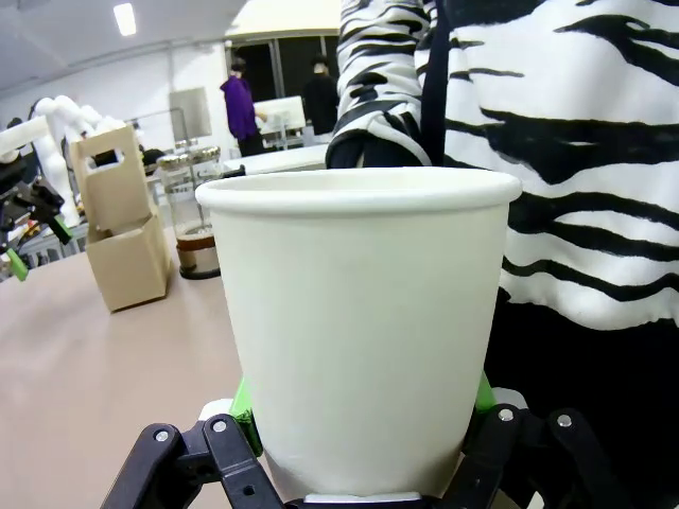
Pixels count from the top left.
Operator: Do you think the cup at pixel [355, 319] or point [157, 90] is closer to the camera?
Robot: The cup at pixel [355, 319]
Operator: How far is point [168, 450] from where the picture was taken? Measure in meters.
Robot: About 0.086m
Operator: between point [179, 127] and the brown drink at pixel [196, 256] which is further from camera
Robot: Point [179, 127]
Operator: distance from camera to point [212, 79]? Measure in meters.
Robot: About 5.493m
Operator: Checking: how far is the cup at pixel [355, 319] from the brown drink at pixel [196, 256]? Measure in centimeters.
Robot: About 46.6cm
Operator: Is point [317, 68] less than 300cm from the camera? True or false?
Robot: False
